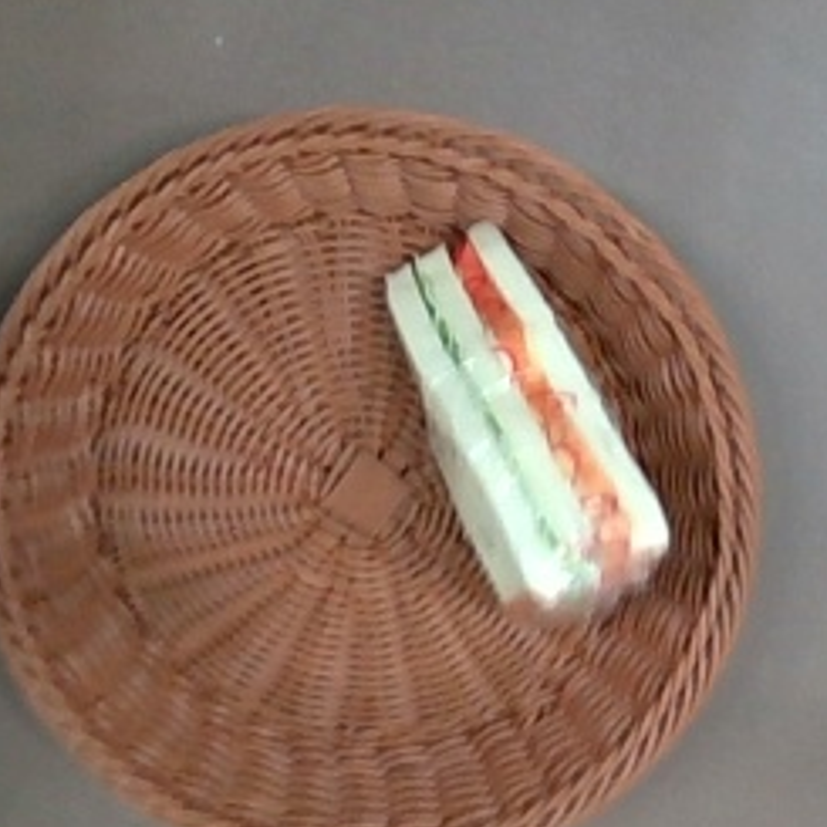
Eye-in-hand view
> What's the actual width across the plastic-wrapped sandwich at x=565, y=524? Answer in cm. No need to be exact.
6cm
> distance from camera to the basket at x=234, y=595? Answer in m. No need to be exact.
0.53m
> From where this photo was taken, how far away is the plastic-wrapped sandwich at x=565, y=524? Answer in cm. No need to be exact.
41cm
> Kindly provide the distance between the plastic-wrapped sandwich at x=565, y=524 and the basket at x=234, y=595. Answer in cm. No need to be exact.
17cm
